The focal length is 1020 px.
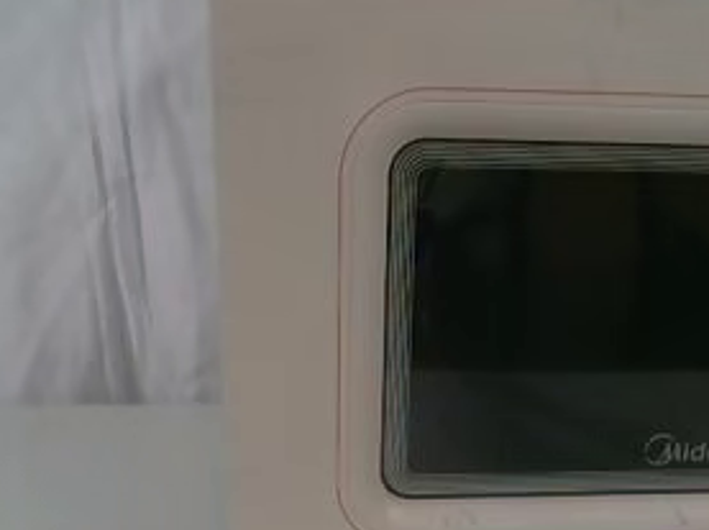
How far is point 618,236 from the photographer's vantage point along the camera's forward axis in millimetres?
336

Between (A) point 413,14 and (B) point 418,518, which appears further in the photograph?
(B) point 418,518

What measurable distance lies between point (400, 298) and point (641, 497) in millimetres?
121

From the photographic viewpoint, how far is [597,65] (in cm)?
31.6

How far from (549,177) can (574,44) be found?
4.1 centimetres

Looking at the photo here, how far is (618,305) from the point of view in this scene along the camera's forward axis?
0.343m

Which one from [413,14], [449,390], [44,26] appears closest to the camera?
[413,14]

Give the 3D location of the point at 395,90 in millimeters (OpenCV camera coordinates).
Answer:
(13, -51, 314)

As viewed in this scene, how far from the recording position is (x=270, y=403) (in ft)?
1.110

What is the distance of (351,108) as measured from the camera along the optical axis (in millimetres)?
315

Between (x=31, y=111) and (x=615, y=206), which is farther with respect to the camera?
(x=31, y=111)

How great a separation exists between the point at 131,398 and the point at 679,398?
433mm

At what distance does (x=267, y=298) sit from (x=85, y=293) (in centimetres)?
38.2

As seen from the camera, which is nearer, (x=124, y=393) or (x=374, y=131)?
(x=374, y=131)

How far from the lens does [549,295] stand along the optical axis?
1.117ft

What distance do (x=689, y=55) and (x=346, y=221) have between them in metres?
0.117

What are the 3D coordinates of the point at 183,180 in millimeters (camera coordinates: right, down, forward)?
(-109, -52, 668)

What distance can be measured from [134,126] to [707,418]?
0.426 meters

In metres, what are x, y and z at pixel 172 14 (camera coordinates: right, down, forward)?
(-0.109, -0.150, 0.649)

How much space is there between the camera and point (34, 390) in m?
0.691

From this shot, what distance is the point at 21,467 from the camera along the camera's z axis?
55.2 centimetres

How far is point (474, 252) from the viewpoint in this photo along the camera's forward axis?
0.333 m

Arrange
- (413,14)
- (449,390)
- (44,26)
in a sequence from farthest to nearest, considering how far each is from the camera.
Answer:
(44,26), (449,390), (413,14)
